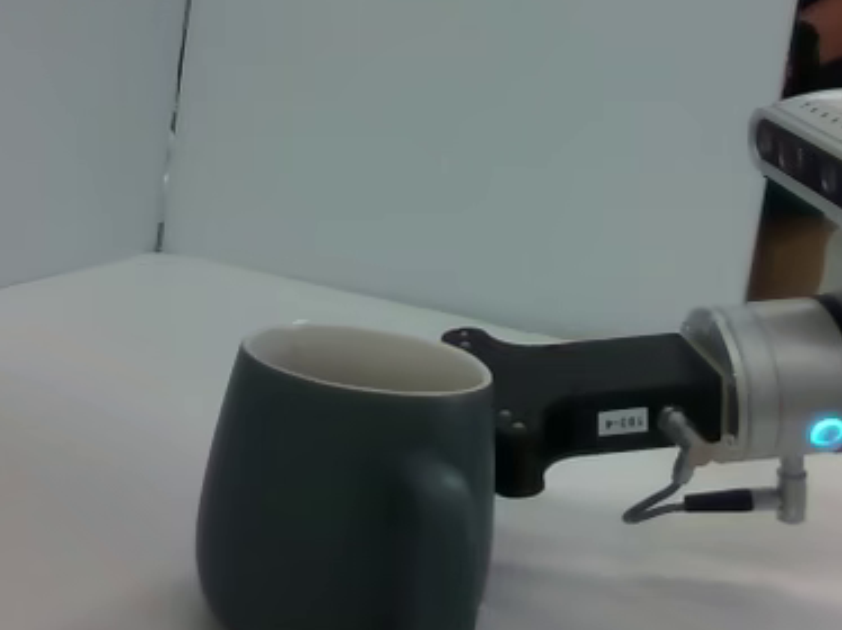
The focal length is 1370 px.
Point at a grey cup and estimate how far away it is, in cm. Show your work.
Position in the image: (343, 541)
Opposite edges: (206, 482), (489, 523)
Size in pixels = √((489 - 206)² + (523 - 482)²) = 286 px
True size ≈ 8.8 cm
Distance from the camera = focal length · true size / size in pixels = 1370 · 8.8 / 286 = 42.2 cm
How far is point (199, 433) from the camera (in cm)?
60.9
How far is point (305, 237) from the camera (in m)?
0.96
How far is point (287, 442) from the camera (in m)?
0.41
